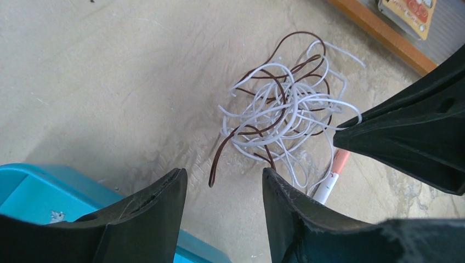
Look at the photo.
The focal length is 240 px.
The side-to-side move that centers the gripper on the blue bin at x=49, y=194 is 13.2 cm to the left.
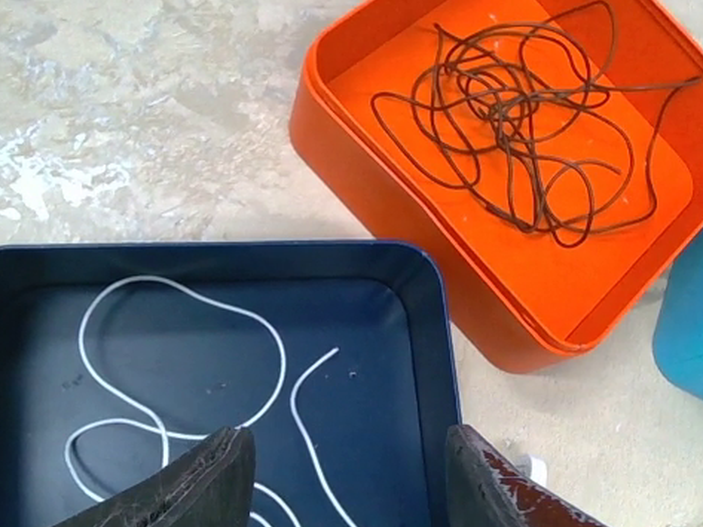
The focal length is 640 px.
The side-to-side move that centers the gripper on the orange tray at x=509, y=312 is 6.4 cm to the right.
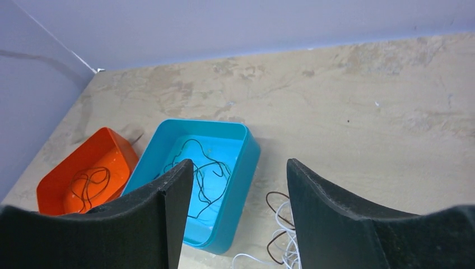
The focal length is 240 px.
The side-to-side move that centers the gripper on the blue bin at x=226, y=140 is 2.6 cm to the left.
